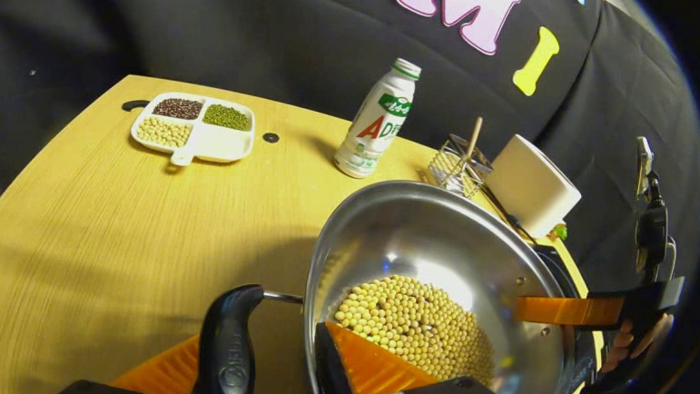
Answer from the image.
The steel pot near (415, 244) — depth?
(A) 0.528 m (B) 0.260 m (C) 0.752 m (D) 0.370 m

B

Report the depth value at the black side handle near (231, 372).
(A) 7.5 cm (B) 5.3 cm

A

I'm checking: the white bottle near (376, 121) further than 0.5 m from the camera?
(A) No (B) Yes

A

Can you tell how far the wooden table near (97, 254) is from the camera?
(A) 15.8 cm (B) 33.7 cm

A

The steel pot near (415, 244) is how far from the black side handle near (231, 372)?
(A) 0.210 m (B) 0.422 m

A

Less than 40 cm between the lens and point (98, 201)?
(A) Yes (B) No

A

